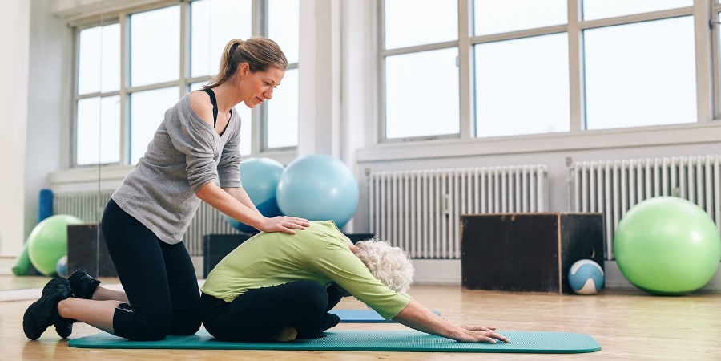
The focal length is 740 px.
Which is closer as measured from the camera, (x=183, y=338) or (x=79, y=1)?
(x=183, y=338)

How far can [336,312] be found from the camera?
3.29m

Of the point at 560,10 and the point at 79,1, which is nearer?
the point at 79,1

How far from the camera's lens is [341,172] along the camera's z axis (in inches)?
195

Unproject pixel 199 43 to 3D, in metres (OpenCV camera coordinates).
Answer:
(-1.24, -1.05, 5.66)

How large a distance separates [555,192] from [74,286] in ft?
11.8

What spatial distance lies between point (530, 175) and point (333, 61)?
182 cm

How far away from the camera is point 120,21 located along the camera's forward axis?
4.86 metres

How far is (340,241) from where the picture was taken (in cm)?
212

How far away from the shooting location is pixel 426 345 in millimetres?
2148

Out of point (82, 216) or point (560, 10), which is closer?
point (82, 216)

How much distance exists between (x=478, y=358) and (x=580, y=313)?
153 centimetres

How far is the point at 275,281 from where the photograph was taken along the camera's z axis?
2209 millimetres

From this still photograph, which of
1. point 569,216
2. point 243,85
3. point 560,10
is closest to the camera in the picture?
point 243,85

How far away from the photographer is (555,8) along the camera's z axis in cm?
548

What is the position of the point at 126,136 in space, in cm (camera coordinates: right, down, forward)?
(-157, -29, 497)

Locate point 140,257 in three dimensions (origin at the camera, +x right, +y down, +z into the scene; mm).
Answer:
(-673, 237, 2258)

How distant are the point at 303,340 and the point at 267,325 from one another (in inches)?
6.5

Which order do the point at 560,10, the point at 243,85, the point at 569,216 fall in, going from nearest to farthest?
the point at 243,85
the point at 569,216
the point at 560,10

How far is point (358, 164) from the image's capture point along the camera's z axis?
595 centimetres

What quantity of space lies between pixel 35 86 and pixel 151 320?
102 inches

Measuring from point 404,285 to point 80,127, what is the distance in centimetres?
315

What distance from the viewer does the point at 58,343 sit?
2367mm
